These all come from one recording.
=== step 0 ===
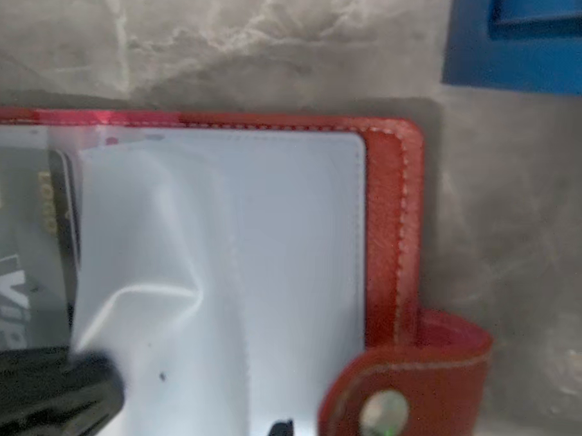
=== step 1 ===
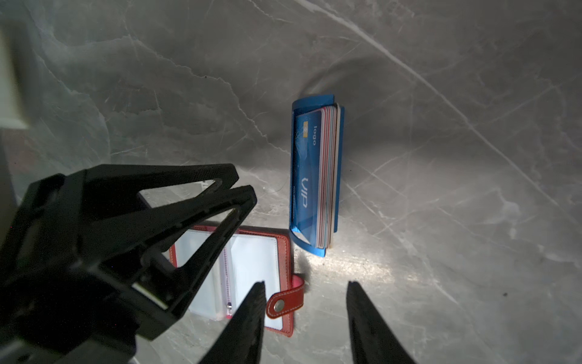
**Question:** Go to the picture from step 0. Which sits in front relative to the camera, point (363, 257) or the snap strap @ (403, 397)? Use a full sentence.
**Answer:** Of point (363, 257) and the snap strap @ (403, 397), the shallower in depth is the snap strap @ (403, 397).

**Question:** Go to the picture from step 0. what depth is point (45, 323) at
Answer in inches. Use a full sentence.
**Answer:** The distance between the camera and point (45, 323) comes out to 5.4 inches.

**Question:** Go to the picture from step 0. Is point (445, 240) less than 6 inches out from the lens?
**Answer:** yes

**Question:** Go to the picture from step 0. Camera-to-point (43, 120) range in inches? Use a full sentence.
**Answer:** Point (43, 120) lies at roughly 4.8 inches from the camera.

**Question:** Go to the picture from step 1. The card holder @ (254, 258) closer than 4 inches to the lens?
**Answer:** no

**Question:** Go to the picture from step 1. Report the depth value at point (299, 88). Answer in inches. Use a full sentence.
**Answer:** From the lens, point (299, 88) is about 7.2 inches away.

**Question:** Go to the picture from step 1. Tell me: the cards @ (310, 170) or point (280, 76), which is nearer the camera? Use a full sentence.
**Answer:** Comparing the cards @ (310, 170) and point (280, 76), the smaller distance from the camera belongs to the cards @ (310, 170).

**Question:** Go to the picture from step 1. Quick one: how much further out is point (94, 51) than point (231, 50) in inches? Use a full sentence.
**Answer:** Behind point (231, 50), at a greater camera distance, sits point (94, 51), by 2.2 inches.

